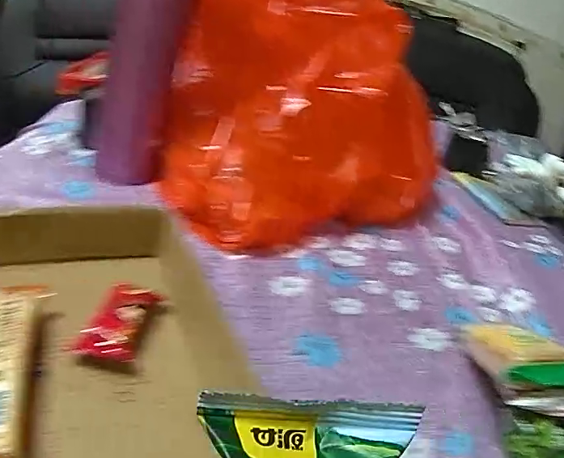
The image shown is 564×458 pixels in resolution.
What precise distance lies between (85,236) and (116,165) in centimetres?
11.1

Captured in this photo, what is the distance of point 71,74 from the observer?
1.866 feet

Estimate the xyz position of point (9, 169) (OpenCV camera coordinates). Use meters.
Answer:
(-0.241, -0.065, 0.397)

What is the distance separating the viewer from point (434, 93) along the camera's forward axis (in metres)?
1.546

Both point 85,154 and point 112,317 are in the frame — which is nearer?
point 112,317

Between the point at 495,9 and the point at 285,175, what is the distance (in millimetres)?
1682

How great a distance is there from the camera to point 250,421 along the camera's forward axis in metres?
0.100

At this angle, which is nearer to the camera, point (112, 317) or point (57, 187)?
point (112, 317)

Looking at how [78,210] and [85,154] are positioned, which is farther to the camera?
[85,154]

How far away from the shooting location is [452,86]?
154.7 centimetres

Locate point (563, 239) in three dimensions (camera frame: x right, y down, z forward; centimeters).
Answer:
(34.4, -0.3, 54.7)

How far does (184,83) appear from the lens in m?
0.458

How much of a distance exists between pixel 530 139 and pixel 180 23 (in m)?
1.252

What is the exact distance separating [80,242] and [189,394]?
0.438ft

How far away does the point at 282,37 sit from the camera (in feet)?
1.272

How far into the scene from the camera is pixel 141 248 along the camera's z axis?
333mm

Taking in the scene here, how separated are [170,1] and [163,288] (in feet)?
0.749

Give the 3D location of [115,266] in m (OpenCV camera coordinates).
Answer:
(-0.111, 0.021, 0.320)

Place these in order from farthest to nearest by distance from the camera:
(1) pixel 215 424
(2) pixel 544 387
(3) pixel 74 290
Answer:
(3) pixel 74 290 → (2) pixel 544 387 → (1) pixel 215 424

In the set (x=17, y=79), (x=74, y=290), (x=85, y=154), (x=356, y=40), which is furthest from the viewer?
(x=17, y=79)

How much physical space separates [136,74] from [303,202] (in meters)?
0.172

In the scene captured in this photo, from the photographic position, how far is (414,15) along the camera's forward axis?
1598 millimetres

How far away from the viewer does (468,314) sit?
1.180 feet
